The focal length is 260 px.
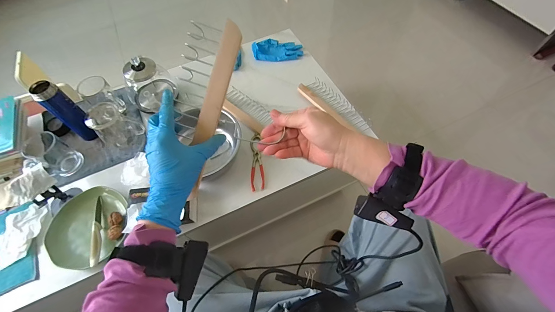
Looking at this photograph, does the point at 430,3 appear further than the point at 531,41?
Yes

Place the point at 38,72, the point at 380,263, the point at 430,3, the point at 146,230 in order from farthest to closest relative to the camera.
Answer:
the point at 430,3 > the point at 38,72 > the point at 380,263 > the point at 146,230

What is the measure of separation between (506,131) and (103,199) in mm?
1710

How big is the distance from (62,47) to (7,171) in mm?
1439

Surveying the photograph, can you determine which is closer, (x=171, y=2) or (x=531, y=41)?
(x=531, y=41)

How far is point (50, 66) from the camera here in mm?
1686

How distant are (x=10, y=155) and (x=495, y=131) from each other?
6.460ft

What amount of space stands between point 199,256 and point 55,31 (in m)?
2.380

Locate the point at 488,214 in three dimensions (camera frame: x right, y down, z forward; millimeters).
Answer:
(231, 64, 284)

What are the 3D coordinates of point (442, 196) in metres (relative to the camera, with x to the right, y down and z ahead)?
(0.193, 0.047, 0.304)

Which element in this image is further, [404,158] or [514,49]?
[514,49]

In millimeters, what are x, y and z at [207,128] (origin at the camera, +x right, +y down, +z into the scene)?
(-103, -41, 384)

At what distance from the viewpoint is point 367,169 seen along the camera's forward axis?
1.101 ft

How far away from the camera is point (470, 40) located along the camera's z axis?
4.742 feet

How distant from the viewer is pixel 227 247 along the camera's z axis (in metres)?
0.914

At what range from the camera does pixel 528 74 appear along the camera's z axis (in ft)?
4.300

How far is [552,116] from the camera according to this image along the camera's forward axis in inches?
52.31

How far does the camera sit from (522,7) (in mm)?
1213

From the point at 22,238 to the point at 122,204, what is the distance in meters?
0.278

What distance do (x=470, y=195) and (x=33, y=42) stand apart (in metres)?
2.640

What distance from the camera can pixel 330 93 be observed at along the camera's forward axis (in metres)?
0.836

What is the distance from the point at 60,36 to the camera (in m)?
1.831

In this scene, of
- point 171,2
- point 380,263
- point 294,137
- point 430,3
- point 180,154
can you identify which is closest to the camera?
point 180,154
